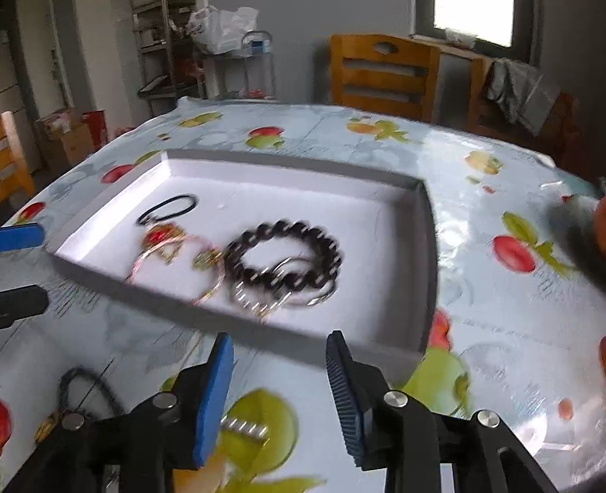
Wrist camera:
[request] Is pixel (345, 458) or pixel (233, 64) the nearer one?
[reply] Pixel (345, 458)
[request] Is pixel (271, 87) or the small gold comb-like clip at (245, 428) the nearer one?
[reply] The small gold comb-like clip at (245, 428)
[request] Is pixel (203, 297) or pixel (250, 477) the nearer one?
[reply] Pixel (250, 477)
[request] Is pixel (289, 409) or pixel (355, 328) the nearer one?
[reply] Pixel (289, 409)
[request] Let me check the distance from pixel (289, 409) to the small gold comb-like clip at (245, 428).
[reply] Approx. 26 millimeters
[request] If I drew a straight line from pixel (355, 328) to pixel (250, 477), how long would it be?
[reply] Approx. 112 millimeters
